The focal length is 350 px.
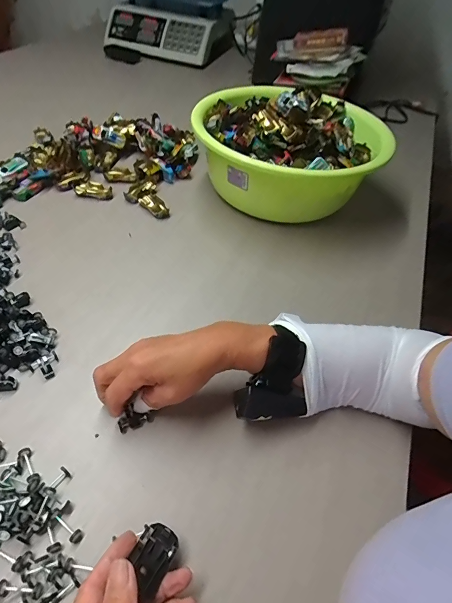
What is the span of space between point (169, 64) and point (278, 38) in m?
0.363

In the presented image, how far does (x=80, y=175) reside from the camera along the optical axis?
0.635 metres

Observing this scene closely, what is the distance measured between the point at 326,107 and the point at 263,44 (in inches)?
18.31

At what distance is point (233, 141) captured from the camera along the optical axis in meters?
0.588

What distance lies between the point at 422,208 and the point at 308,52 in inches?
17.91

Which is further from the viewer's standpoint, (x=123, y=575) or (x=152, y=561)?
(x=152, y=561)

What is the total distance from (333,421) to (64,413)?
0.915 feet

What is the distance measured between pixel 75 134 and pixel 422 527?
0.773 meters

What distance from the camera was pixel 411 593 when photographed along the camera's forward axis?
19.5 centimetres

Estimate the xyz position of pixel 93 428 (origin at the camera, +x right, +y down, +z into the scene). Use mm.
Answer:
(-133, 128, 338)

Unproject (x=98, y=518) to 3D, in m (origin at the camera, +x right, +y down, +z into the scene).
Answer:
(-0.111, 0.189, 0.288)

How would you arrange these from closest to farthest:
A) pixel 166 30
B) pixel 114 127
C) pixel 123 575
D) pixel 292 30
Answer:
pixel 123 575 → pixel 114 127 → pixel 292 30 → pixel 166 30

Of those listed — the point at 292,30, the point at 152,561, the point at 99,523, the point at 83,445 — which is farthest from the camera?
the point at 292,30

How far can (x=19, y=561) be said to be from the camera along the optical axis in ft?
0.834

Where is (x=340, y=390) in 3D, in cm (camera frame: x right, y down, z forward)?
(11.5, 9.1, 36.0)

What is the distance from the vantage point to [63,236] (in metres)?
0.554

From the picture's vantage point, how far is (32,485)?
292mm

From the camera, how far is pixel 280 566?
28.2 centimetres

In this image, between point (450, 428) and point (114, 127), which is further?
point (114, 127)

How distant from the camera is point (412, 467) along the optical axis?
33.7 cm

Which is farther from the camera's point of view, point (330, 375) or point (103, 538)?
point (330, 375)

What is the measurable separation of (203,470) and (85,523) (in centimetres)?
11.2

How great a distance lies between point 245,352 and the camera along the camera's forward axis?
0.324 m
